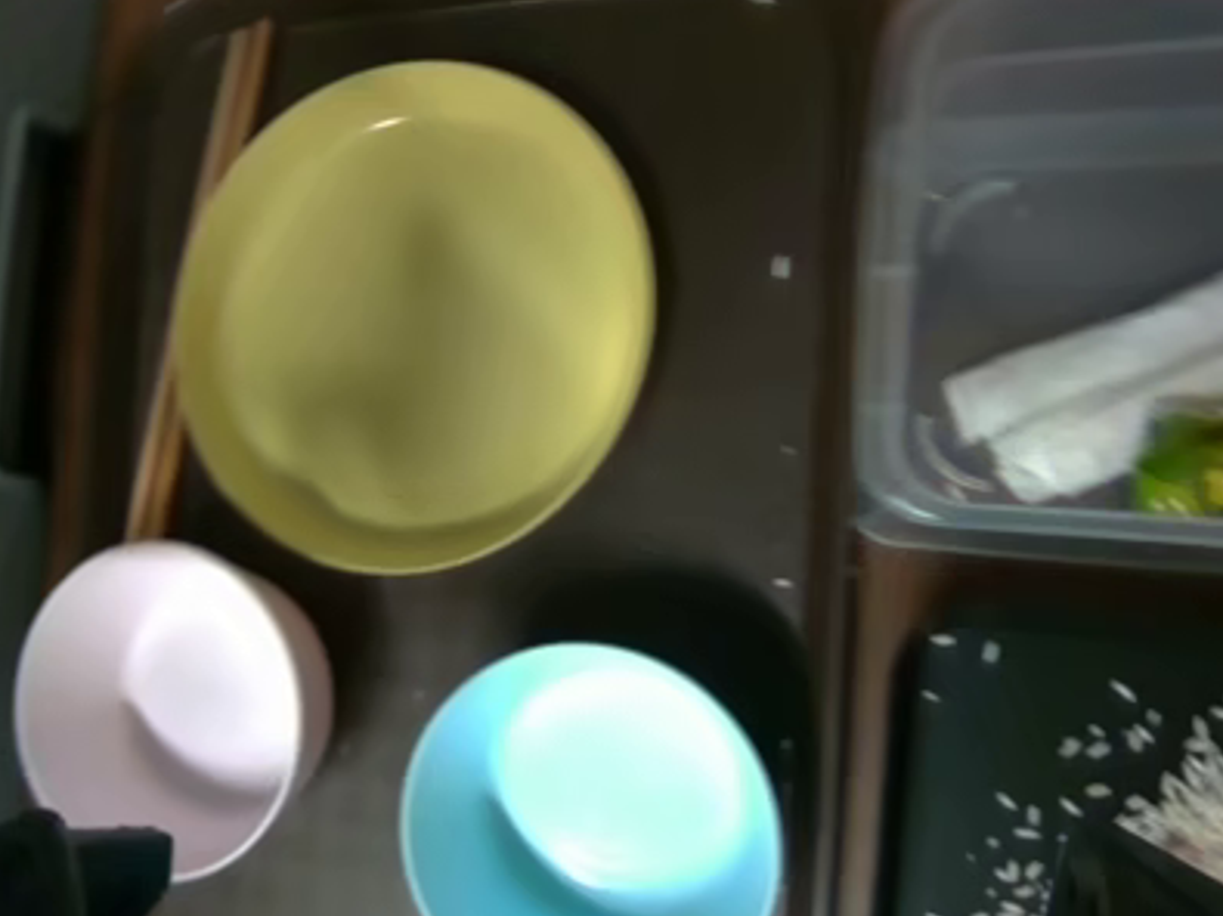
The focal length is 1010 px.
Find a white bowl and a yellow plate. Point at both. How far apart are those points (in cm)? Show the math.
White bowl: pixel (171, 666), depth ~ 40.2 cm
Yellow plate: pixel (419, 280), depth ~ 37.9 cm
Gap in the image plane ~ 18.1 cm
Depth gap = 40.2 - 37.9 = 2.3 cm
Total distance = sqrt(gap in the image plane**2 + depth gap**2) = sqrt(18.1**2 + 2.3**2) = 18.2 cm
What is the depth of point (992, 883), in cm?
31.9
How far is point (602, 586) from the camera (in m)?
0.357
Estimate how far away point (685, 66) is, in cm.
35.3
